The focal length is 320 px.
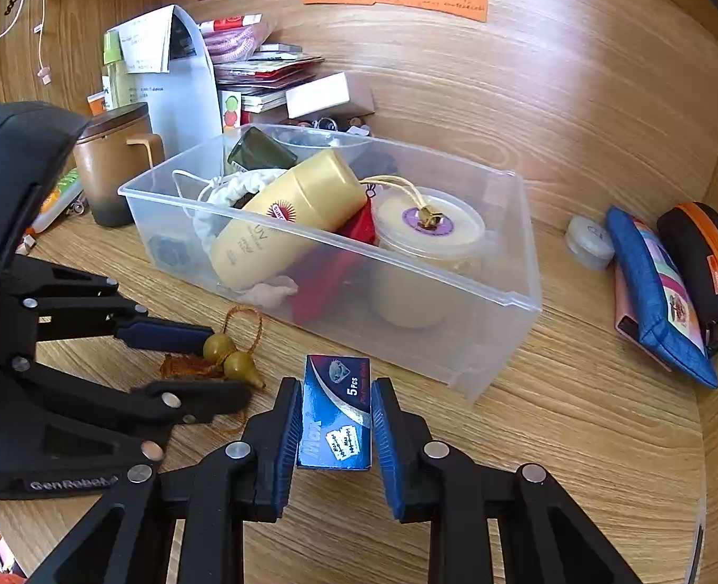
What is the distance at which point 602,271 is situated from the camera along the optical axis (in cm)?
28.4

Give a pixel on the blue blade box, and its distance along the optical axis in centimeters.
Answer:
[335, 414], 11.4 centimeters

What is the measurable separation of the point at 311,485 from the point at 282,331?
95 mm

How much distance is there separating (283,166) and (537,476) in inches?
10.72

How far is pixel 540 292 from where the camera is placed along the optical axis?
0.397 feet

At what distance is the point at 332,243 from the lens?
136 millimetres

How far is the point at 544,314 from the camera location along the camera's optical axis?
0.23m

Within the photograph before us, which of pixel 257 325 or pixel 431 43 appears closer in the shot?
pixel 257 325

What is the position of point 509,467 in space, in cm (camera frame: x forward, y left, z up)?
(13.9, -8.1, -8.9)

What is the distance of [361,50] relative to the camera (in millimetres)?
297

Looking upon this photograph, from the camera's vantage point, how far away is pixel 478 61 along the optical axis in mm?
262

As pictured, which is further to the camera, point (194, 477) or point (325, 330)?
point (325, 330)

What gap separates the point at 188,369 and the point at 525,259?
0.600ft

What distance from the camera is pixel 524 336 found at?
0.406 ft

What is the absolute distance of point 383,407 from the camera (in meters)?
0.10

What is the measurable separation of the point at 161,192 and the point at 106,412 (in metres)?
0.18

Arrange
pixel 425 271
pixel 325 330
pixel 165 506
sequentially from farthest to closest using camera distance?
pixel 325 330
pixel 425 271
pixel 165 506

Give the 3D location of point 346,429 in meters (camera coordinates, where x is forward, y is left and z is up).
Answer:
(0.110, 0.004, -0.050)
